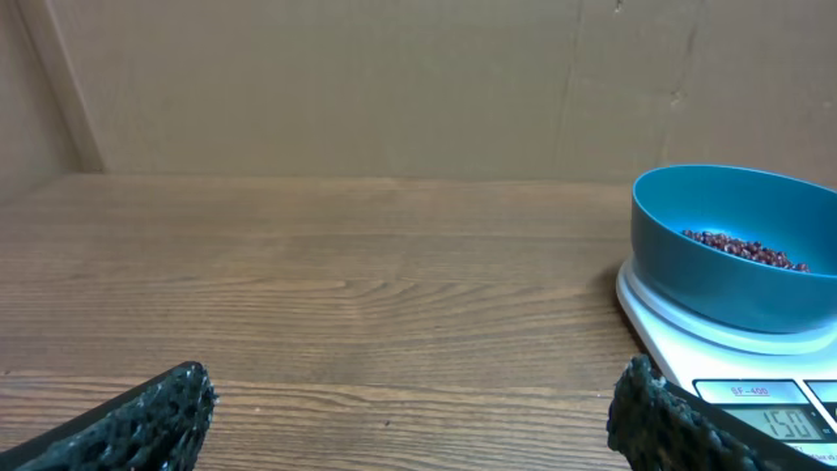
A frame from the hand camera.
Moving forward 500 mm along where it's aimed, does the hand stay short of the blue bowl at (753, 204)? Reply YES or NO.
NO
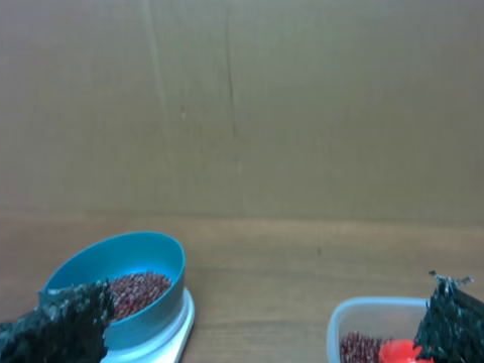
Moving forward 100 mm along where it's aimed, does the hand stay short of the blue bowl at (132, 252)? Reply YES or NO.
YES
